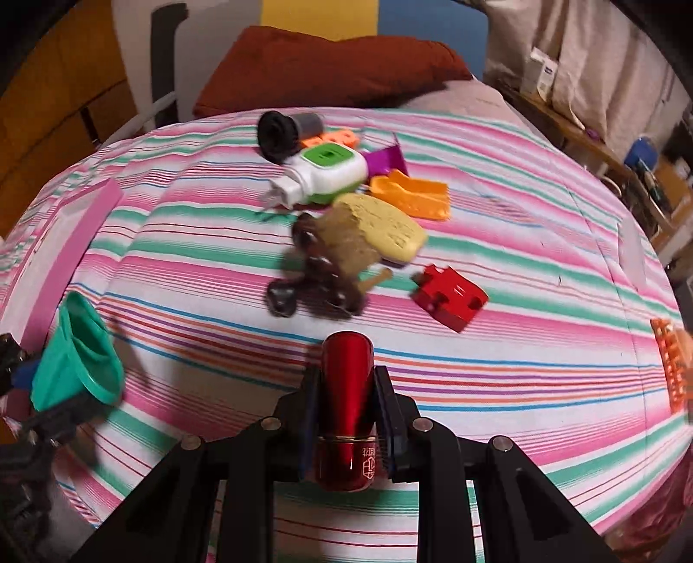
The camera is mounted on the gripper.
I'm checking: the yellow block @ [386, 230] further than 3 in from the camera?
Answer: Yep
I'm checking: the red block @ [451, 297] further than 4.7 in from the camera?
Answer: Yep
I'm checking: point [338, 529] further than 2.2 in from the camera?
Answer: Yep
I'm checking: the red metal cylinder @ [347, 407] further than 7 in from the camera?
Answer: Nope
